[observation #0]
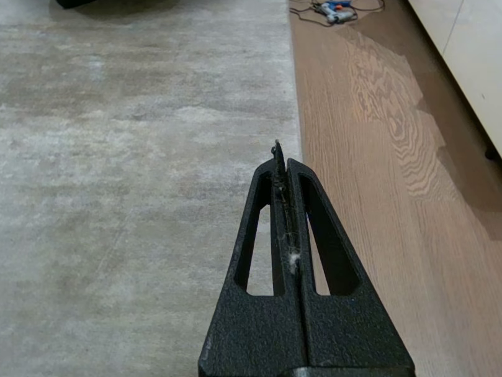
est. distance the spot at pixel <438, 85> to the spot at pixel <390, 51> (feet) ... 0.8
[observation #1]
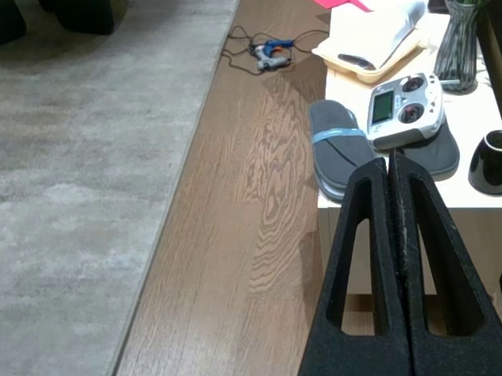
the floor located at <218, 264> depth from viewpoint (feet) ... 4.4
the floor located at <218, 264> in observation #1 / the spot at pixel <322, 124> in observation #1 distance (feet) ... 1.7
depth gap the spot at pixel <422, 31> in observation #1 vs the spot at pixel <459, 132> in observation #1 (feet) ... 0.7
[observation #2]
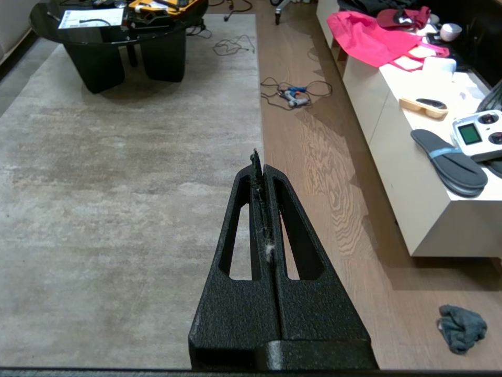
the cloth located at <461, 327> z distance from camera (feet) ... 3.5
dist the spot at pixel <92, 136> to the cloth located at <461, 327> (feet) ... 5.6
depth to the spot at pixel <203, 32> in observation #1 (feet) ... 7.0
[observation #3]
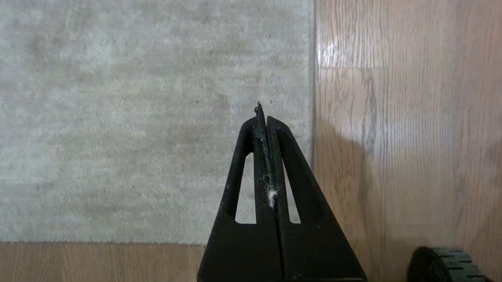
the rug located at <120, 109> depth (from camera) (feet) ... 1.9
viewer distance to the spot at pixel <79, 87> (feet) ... 1.9
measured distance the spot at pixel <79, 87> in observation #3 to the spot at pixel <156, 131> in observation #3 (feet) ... 0.6
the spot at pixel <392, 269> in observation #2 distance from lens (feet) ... 4.1
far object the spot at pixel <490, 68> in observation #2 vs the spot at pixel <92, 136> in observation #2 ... spot at pixel <92, 136> in observation #2
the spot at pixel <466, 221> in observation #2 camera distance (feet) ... 3.4
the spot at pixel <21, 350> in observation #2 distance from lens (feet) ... 3.2
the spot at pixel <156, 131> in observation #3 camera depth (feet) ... 1.9
